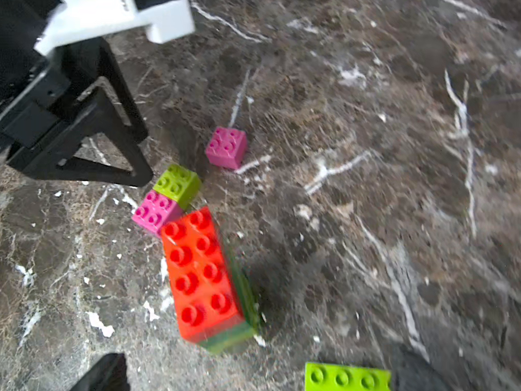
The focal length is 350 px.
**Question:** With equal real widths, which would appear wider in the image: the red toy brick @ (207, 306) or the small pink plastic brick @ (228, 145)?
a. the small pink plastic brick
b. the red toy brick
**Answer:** b

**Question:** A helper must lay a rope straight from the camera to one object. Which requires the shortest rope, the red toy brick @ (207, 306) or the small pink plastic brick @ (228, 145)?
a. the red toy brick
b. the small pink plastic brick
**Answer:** a

